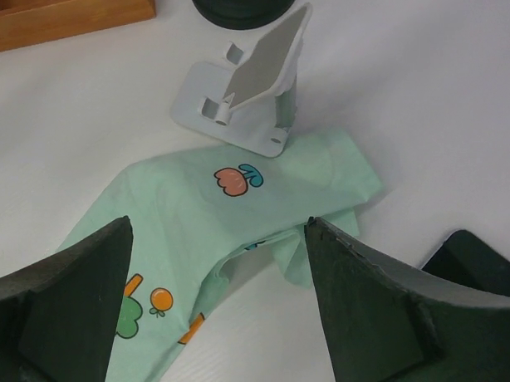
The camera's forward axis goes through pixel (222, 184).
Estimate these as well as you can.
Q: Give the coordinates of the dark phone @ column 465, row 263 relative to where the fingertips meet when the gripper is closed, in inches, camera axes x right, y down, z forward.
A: [7.6, 1.8, 5.1]
